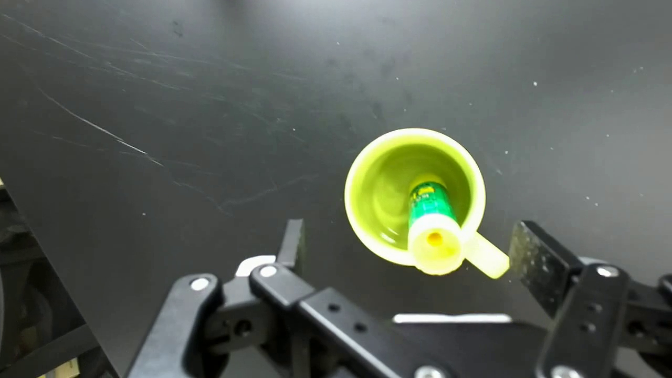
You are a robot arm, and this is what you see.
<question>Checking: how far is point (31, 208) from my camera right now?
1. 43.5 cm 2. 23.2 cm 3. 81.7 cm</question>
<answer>1.</answer>
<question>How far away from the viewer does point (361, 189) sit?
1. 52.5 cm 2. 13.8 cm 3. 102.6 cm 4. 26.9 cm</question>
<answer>4.</answer>
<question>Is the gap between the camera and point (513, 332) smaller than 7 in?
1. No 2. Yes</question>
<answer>2.</answer>
